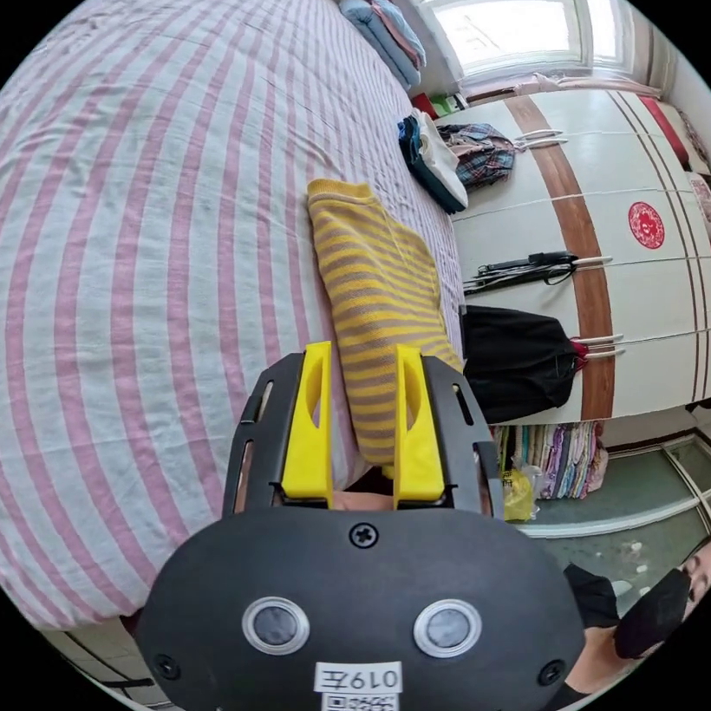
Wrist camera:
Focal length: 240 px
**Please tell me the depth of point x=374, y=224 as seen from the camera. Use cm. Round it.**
31

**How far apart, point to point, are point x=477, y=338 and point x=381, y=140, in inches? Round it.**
50

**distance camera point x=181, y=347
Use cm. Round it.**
14

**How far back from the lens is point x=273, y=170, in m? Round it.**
0.21

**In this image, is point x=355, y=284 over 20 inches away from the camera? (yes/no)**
No

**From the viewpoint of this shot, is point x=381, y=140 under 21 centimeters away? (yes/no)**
No

